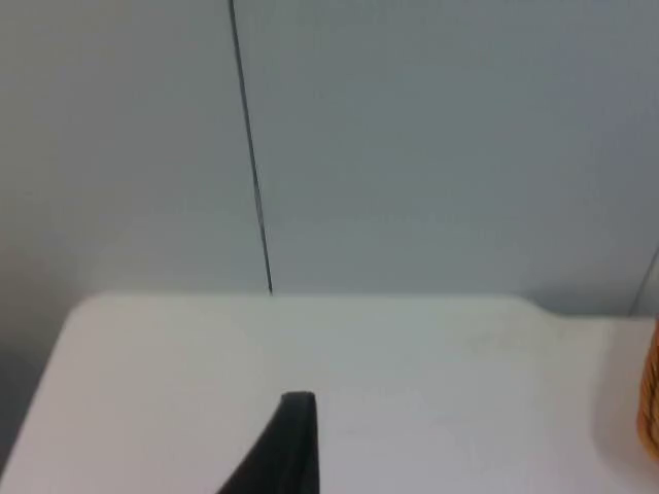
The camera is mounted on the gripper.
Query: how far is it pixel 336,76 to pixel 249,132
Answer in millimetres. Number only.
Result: 91
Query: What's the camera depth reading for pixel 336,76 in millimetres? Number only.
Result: 503
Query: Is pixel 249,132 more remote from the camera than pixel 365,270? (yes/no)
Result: no
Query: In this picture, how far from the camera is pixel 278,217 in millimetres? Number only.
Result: 617
